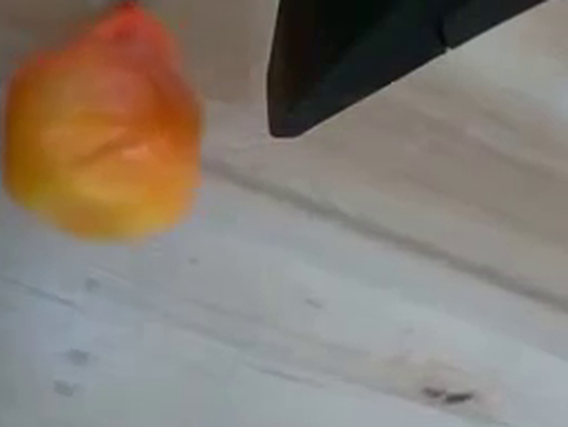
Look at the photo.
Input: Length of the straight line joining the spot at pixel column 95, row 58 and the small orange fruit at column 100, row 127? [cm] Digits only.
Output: 1.0
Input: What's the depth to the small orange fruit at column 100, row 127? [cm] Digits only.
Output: 9.3
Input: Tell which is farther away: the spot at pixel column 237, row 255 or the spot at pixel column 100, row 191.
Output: spot at pixel column 237, row 255
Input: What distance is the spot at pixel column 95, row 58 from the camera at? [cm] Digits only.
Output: 9.6
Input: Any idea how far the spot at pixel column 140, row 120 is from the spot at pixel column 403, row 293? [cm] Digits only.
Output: 6.9
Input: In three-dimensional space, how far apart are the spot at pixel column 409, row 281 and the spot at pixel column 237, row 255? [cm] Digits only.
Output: 3.4
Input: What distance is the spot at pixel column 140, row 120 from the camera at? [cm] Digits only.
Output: 9.5
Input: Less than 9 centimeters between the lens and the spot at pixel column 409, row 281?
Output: No.
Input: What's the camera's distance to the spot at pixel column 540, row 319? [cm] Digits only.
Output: 15.4
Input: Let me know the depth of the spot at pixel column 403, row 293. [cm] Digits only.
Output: 14.3
